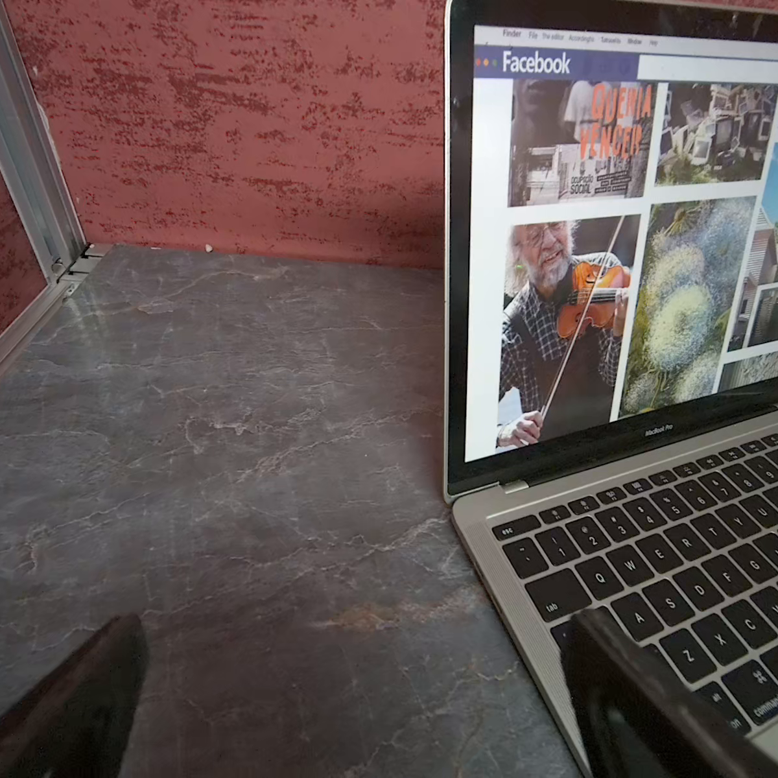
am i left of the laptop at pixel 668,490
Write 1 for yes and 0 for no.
1
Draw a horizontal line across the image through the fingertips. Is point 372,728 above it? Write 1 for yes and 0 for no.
0.
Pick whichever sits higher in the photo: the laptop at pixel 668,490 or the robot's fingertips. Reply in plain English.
In the photo, the laptop at pixel 668,490 appears higher than the robot's fingertips.
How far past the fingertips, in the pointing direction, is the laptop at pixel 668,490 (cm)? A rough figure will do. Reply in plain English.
Along where the gripper points, the separation between its tips and the laptop at pixel 668,490 is 13 cm.
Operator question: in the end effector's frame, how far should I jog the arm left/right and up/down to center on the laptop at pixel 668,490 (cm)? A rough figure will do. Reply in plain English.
To center the laptop at pixel 668,490 on the tool axis, the gripper moves 18 cm right and 7 cm down.
